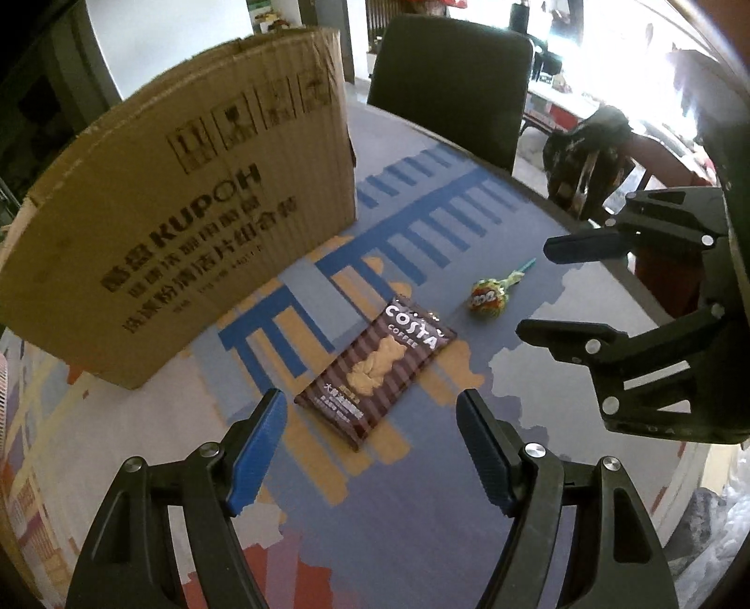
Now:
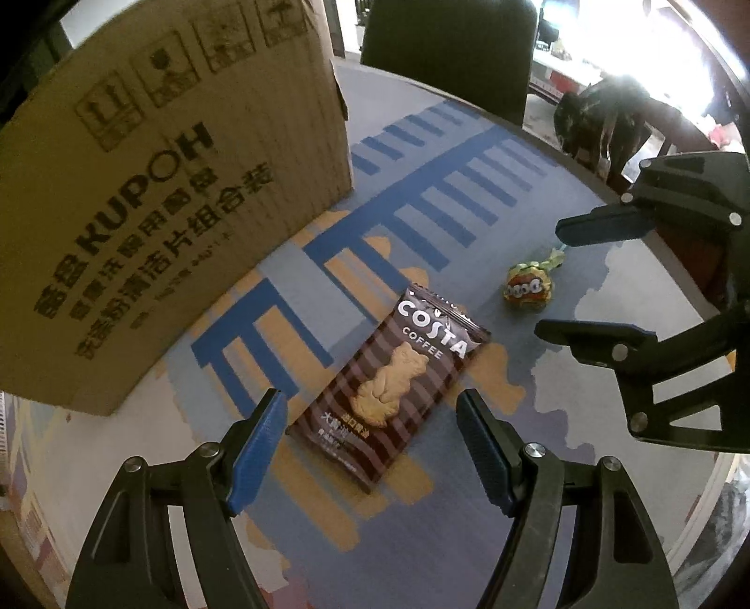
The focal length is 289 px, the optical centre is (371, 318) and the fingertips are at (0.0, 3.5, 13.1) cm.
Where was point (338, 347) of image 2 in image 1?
[339, 339]
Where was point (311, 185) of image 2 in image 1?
[325, 216]
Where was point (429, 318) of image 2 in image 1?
[408, 319]
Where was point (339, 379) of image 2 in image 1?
[338, 360]
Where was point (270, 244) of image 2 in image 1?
[290, 259]
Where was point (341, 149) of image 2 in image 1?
[349, 190]
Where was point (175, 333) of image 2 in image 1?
[205, 323]
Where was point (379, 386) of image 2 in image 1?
[368, 365]
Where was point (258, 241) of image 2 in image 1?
[282, 255]
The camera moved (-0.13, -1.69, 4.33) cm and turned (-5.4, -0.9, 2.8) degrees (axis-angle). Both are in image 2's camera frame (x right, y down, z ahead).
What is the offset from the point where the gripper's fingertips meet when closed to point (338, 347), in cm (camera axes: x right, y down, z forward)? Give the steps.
In image 1: (339, 339)
Lens distortion: small
Corrected for the turn = (339, 339) rotated by (5.4, 0.9, -2.8) degrees = (344, 313)
Parallax in y = 313 - 347 = -34 px
Pixels from centre = 313 - 318 = -5 px
Depth = (focal length * move down - pixels from centre * move ahead) / parallax = (289 * (-1.69) - (-5) * 4.33) / (-34) = (-488.41 - (-21.65)) / (-34) = -466.76 / (-34) = 13.7 cm
Right of the camera = (x - centre x) * depth / focal length = (338 - 371) * 13.7 / 289 = -1.6 cm
Down from the camera = (y - centre y) * depth / focal length = (347 - 318) * 13.7 / 289 = 1.4 cm
From the fingertips = (right, down, depth) - fingertips = (-1.6, 1.4, 13.7) - (0.0, 3.5, 13.1) = (-1.6, -2.1, 0.6) cm
Would the fingertips close on that exact spot? no
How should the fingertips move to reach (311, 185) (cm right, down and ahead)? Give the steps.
In image 1: (325, 216)
Lens distortion: too large to triangulate
Depth by eye ≈ 13.6 cm
Right of the camera ≈ -3.1 cm
Down from the camera ≈ -6.9 cm
From the fingertips = (right, down, depth) - fingertips = (-3.1, -6.9, 13.6) - (0.0, 3.5, 13.1) = (-3.1, -10.4, 0.5) cm
Would the fingertips close on that exact spot? no
